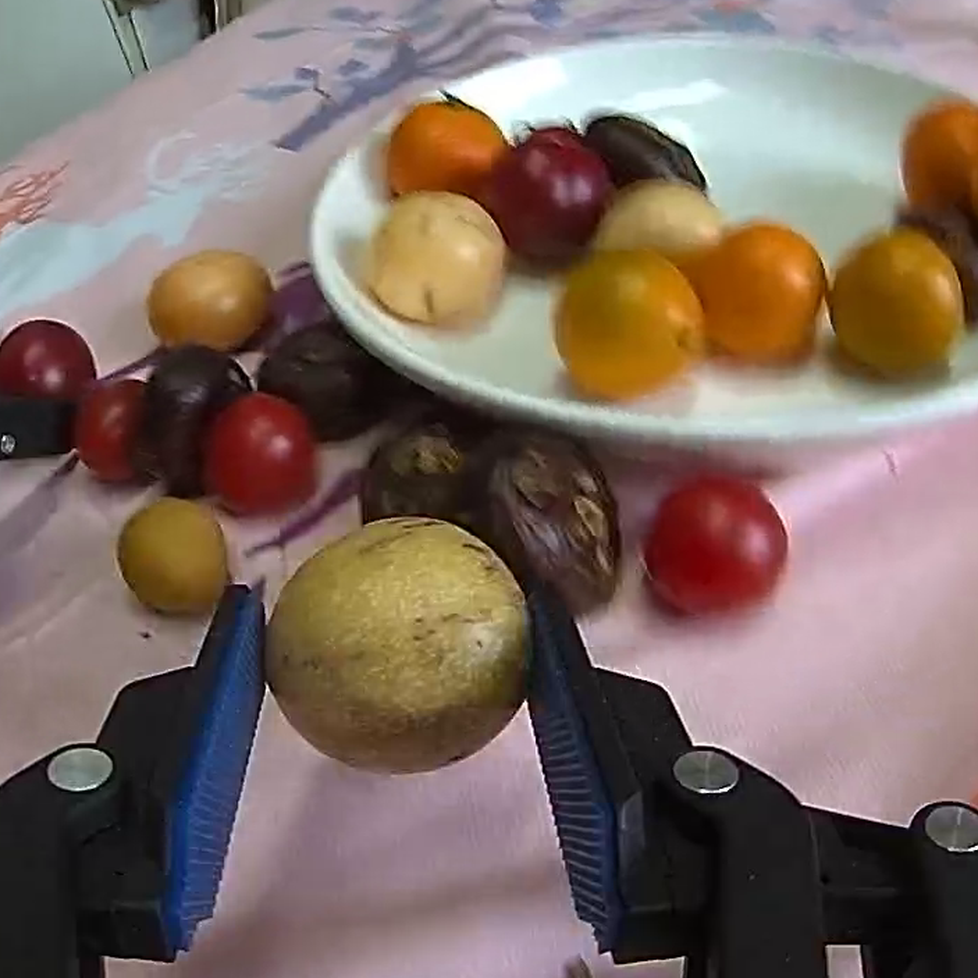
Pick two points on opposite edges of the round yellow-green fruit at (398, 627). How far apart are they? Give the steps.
True size ≈ 3.9 cm
Opposite edges: (398, 518), (398, 774)
Size in pixels = 774 - 518 = 256 px
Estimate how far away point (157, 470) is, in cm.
22.6
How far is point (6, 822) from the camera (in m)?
0.07
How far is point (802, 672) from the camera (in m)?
0.15
